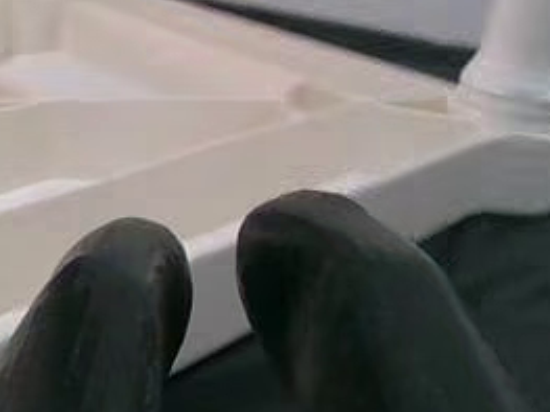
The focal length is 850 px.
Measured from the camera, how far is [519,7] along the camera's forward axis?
0.959ft

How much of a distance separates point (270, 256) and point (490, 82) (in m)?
0.22

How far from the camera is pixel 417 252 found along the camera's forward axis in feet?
0.27

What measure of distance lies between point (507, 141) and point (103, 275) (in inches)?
9.25

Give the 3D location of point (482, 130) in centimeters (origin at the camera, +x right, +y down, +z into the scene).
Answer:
(6.7, -2.5, 28.9)

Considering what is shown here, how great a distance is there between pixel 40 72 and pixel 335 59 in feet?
0.57

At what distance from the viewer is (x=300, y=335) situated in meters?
0.09

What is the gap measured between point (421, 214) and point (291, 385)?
0.20 meters

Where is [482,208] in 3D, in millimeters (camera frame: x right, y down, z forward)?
(68, 0, 298)

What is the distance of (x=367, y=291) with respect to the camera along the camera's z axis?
0.08 metres

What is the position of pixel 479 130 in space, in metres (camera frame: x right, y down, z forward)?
(0.066, -0.025, 0.289)

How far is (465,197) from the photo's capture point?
29.0 cm

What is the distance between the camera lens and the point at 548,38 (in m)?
0.29

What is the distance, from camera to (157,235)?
89 millimetres

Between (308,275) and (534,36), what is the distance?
23.3 centimetres

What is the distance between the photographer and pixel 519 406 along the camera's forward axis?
0.07 meters

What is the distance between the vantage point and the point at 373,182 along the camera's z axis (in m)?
0.25
